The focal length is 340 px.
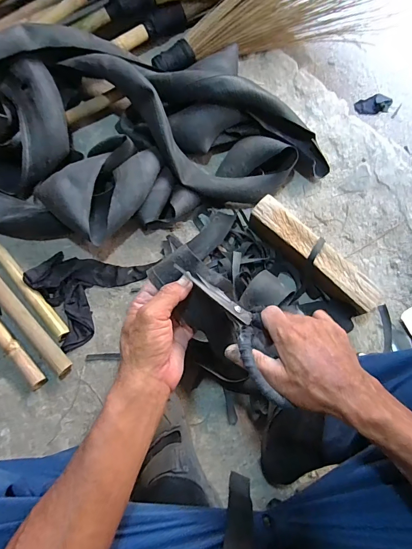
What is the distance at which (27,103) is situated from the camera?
2.543ft

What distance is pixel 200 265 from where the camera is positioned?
387 millimetres

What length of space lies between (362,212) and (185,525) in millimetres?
695

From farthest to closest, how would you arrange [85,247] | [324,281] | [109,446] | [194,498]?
[85,247], [324,281], [194,498], [109,446]

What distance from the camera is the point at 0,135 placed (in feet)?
2.59

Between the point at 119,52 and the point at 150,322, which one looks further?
the point at 119,52

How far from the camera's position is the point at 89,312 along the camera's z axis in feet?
2.34

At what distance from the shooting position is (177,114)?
775mm

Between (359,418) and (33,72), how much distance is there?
894 mm

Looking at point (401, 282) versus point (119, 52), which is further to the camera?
point (119, 52)

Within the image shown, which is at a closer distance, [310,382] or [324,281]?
[310,382]

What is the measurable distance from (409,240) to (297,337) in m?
0.55

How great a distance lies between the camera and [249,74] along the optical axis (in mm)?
885

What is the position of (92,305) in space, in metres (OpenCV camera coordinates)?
(-0.231, 0.066, 0.719)

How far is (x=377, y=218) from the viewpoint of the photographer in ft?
2.49

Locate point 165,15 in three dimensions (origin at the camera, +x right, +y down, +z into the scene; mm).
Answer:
(-101, -659, 889)

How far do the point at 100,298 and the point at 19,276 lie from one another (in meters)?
0.17

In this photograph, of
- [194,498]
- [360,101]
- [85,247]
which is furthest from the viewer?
[360,101]

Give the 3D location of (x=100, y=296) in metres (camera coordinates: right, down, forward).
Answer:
(-0.215, 0.047, 0.724)

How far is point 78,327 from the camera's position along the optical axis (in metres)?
0.70

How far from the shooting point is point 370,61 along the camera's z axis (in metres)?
1.31

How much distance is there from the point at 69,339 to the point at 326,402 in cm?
53.4

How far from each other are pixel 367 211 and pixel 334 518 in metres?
0.62
